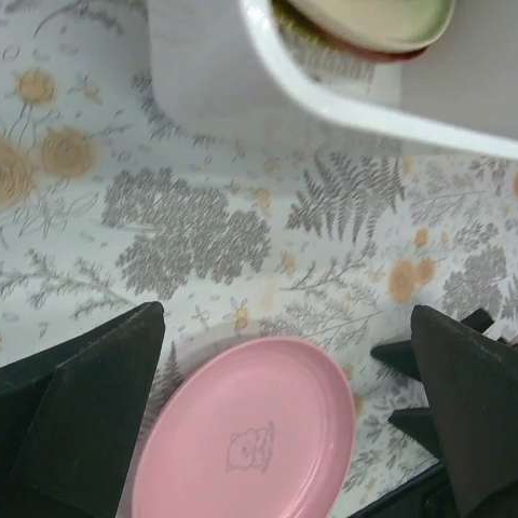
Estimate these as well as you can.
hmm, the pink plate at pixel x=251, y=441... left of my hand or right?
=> left
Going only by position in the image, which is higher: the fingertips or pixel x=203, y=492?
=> the fingertips
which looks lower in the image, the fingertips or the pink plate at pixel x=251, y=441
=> the pink plate at pixel x=251, y=441
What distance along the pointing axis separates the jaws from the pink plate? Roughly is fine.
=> 26 mm
